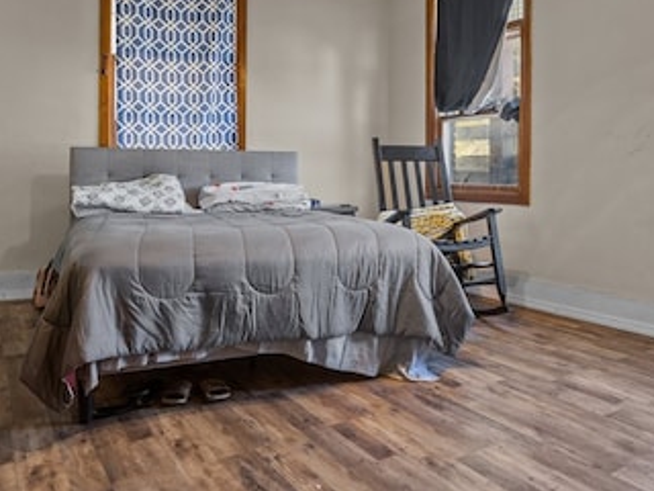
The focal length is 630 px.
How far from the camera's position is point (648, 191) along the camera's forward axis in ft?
10.5

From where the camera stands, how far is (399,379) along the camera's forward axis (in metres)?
2.71

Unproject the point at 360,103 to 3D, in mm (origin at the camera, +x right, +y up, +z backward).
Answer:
(299, 1233, -5317)

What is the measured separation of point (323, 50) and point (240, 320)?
3.32 m

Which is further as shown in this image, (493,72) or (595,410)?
(493,72)

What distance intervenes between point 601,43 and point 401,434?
8.29ft

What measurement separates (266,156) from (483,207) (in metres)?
1.62

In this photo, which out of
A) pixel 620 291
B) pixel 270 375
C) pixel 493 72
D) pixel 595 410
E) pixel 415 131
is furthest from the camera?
pixel 415 131

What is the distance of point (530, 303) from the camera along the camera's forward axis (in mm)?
3975

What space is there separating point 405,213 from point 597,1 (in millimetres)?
1673

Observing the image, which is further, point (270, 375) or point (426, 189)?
point (426, 189)

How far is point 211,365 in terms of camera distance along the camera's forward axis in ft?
9.93

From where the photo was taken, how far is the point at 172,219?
129 inches

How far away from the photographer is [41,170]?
4452 mm

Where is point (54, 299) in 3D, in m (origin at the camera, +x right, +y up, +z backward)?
(-0.95, -0.18, -2.35)

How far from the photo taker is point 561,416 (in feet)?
7.32

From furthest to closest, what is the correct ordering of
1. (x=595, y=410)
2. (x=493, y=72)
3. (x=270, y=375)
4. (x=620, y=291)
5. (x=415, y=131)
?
(x=415, y=131) → (x=493, y=72) → (x=620, y=291) → (x=270, y=375) → (x=595, y=410)

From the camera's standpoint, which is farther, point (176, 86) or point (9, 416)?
point (176, 86)

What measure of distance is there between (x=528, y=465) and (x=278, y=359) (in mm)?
1469

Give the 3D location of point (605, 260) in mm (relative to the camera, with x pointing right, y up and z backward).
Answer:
(1597, -85, -3478)

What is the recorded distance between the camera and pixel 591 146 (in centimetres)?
350

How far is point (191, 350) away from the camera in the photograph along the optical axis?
95.4 inches

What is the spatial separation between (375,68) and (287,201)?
1.82 meters
